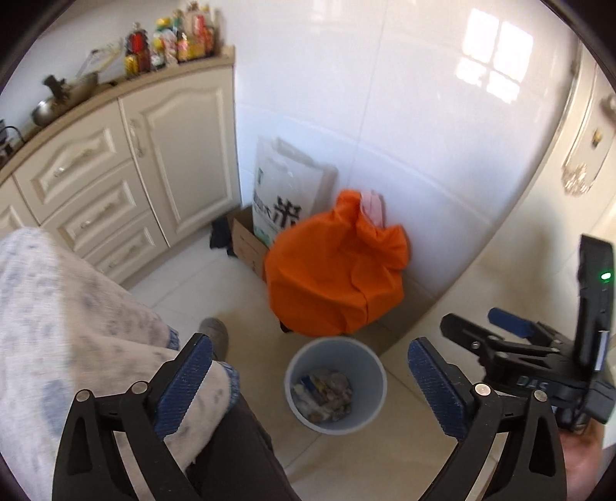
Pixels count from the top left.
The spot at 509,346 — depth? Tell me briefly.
Close to 107 mm.
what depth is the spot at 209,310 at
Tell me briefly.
Close to 866 mm.
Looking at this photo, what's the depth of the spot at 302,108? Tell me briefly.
It's 560 mm away.
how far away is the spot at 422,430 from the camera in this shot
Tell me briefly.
649 mm.
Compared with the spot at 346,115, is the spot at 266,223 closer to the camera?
no
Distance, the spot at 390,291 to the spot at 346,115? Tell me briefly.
Somewhere around 434 mm.
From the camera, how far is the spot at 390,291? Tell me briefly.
I'd estimate 535 mm.
